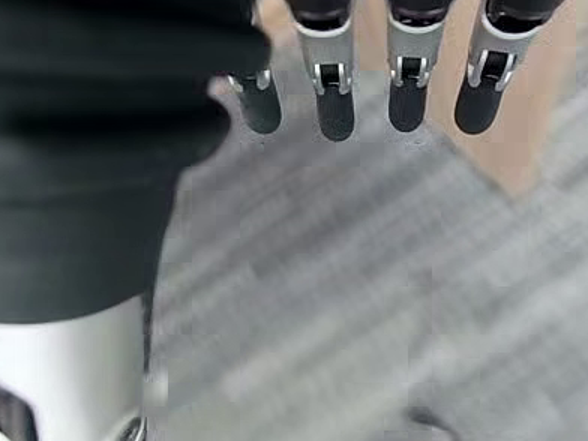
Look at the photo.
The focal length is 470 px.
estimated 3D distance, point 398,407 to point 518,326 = 177 mm
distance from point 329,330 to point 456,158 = 289 mm
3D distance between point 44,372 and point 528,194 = 628 mm
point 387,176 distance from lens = 658 mm
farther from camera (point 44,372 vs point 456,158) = point 456,158
